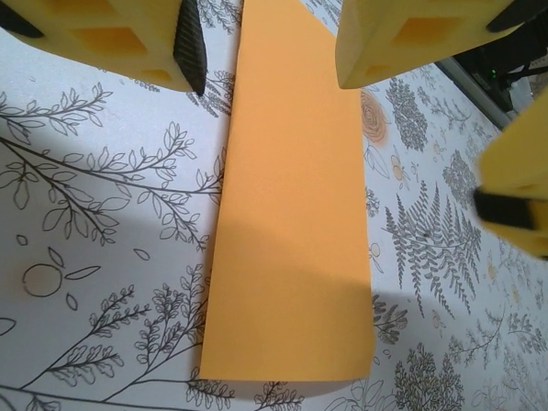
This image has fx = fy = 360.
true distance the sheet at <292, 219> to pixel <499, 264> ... 27.5 cm
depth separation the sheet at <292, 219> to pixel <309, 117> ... 2.8 cm
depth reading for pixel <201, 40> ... 9.3 cm
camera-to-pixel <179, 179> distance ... 12.9 cm
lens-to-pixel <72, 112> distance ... 11.0 cm
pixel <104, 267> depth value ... 10.5 cm
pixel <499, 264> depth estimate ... 33.6 cm
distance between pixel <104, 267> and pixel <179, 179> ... 4.0 cm
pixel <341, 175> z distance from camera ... 19.5 cm
